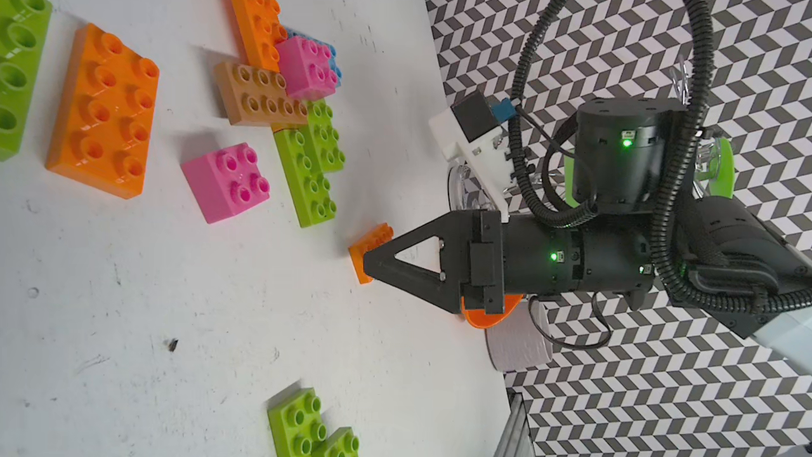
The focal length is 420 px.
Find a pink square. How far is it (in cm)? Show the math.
Position in the image: (228, 185)
Edge pixels: (194, 195), (258, 169)
Size in pixels = √((258 − 194)² + (195 − 169)²) = 69 px
Actual size ≈ 3.6 cm
Depth = focal length × actual size / size in pixels = 420 × 3.6 / 69 = 21.9 cm
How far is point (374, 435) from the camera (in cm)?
33.6
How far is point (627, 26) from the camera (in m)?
0.691
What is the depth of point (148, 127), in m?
0.198
